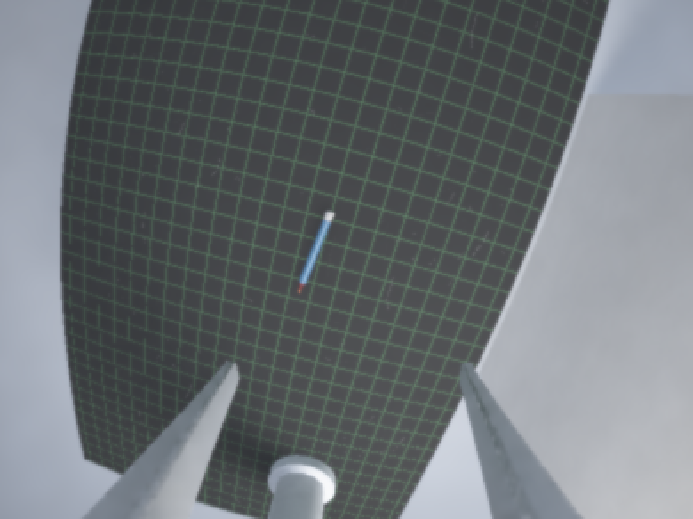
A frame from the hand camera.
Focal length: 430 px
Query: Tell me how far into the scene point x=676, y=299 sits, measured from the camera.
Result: around 50.2 centimetres
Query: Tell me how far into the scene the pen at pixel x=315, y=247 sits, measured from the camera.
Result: around 42.0 centimetres
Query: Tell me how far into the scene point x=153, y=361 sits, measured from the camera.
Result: around 49.1 centimetres
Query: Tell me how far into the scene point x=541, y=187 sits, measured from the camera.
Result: around 39.0 centimetres
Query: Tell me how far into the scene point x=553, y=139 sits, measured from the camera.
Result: around 37.3 centimetres
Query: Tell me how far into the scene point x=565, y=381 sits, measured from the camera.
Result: around 74.4 centimetres
